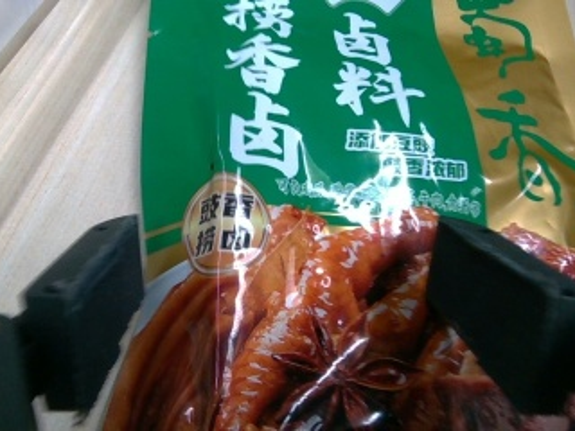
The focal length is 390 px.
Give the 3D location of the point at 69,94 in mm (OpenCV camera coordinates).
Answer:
(-73, -41, 124)

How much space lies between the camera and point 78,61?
131 millimetres

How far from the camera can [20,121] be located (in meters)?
0.12

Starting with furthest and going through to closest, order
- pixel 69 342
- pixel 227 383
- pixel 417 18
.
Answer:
pixel 417 18
pixel 227 383
pixel 69 342

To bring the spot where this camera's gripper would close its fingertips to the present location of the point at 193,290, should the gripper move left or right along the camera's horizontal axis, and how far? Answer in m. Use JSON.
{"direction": "left", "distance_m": 0.022}

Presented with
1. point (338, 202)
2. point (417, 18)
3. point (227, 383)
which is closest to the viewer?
point (227, 383)

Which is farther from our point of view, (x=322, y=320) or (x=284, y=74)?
(x=284, y=74)

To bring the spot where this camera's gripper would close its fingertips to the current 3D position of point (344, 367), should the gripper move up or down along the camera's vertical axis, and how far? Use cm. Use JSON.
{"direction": "down", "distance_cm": 2.7}

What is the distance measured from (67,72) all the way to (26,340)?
105 millimetres

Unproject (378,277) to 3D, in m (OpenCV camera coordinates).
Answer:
(0.023, 0.016, 0.102)

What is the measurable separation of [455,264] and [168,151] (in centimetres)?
8.0

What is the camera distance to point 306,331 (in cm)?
8.9

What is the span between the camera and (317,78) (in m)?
0.12

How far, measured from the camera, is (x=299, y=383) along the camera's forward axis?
0.09 m

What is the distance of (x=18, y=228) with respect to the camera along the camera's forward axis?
103 millimetres

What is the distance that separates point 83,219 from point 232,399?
0.07 metres

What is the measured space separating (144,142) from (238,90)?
0.03 metres

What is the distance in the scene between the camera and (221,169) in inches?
4.00

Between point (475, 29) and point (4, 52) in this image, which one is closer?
point (4, 52)

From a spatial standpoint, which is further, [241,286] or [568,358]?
[241,286]

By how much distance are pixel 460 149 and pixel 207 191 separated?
7.6 cm

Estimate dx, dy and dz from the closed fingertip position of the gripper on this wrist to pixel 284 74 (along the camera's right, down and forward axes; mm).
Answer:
(0, -51, 5)

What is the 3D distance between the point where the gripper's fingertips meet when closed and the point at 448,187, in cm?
4.9

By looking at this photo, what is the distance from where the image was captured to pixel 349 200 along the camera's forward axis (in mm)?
107

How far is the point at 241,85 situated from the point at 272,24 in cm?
3.1

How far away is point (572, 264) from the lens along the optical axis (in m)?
0.10

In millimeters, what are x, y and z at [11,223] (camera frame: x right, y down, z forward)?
(-78, 2, 103)
